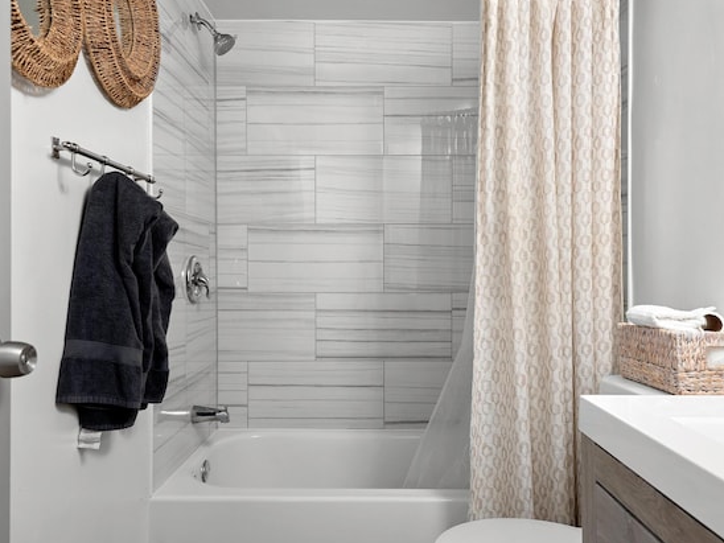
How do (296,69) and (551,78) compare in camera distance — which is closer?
(551,78)

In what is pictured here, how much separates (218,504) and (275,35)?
6.63 ft

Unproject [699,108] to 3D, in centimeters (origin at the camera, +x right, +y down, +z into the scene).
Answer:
(89, -43, 156)

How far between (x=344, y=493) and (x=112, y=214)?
1104 millimetres

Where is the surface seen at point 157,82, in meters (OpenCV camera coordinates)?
(-0.68, -0.63, 1.98)

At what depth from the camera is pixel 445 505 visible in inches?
72.7

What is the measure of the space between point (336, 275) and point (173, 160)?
0.92 m

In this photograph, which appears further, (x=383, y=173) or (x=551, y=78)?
(x=383, y=173)

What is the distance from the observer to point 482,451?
5.68 ft

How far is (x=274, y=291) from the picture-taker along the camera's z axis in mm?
2736

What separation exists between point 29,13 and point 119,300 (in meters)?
0.64

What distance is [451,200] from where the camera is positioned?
8.87 ft

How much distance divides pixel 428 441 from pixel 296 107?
161 cm

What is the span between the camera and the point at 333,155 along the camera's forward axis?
2.72 m

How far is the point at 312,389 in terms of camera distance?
2.73 metres

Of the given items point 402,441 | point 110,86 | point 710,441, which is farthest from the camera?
point 402,441

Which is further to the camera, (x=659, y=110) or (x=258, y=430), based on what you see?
(x=258, y=430)

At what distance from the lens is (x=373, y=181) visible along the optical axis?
107 inches

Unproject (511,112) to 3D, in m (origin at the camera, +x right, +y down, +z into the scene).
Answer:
(0.44, -0.46, 1.73)

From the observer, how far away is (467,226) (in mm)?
2703

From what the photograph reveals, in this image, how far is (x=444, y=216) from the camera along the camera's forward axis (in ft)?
8.87

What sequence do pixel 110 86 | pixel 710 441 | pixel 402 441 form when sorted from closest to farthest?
1. pixel 710 441
2. pixel 110 86
3. pixel 402 441

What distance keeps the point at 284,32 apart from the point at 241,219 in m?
0.89
